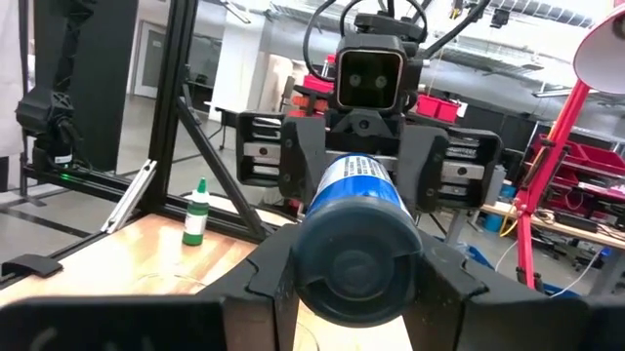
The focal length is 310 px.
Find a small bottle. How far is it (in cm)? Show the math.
Position in the image: (198, 200)
Edge pixels: (190, 245), (203, 177)
Apparent size = √((203 - 190)² + (245 - 177)²) = 69 px
Real size ≈ 12.0 cm
Depth = focal length × real size / apparent size = 310 × 12.0 / 69 = 53.9 cm
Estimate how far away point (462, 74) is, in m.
4.395
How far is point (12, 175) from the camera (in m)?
2.206
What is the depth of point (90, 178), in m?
0.658
